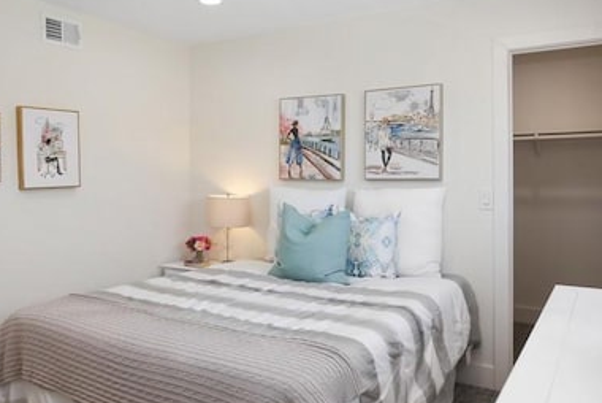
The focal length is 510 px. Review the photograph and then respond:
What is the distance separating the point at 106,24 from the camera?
141 inches

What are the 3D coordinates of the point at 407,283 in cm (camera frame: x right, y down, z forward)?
(59, 45, 296)

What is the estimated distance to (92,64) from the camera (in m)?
3.49

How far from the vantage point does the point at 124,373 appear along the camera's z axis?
6.34 feet

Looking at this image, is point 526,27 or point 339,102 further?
point 339,102

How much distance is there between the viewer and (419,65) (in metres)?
3.37

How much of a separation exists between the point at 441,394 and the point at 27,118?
2882 millimetres

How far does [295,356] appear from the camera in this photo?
5.98 feet

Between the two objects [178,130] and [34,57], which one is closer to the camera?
[34,57]

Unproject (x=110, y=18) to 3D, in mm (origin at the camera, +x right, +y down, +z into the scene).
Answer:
(-1397, -1337, 3527)

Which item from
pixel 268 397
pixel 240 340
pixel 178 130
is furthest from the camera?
pixel 178 130

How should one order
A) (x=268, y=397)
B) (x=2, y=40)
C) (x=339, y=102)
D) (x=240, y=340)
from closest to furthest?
1. (x=268, y=397)
2. (x=240, y=340)
3. (x=2, y=40)
4. (x=339, y=102)

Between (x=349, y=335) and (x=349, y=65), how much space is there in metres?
2.17

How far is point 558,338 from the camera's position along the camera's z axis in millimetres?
1425

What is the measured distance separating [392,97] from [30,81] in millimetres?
2367

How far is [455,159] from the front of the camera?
3297 millimetres

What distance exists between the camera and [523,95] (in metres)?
4.30

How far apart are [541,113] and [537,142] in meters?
0.26

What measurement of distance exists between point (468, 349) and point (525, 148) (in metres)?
2.10

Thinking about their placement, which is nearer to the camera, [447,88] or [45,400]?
[45,400]

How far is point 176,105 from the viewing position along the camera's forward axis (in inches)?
168

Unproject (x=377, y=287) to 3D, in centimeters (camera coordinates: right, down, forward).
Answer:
(41, 45, 282)

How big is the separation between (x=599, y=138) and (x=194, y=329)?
362 cm
